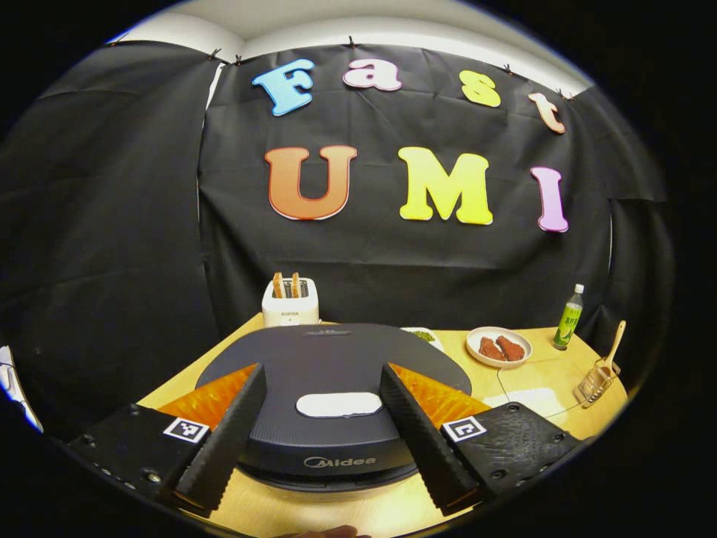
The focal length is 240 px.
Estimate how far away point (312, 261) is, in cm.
74.2
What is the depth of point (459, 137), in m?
0.601
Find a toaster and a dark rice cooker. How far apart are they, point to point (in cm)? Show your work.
Toaster: at (290, 302), depth ~ 45.5 cm
Dark rice cooker: at (331, 448), depth ~ 8.8 cm
Offset in the image plane ~ 8.5 cm
Depth offset = 45.5 - 8.8 = 36.7 cm
Total distance = sqrt(offset in the image plane**2 + depth offset**2) = sqrt(8.5**2 + 36.7**2) = 37.7 cm
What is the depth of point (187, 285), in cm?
73.4
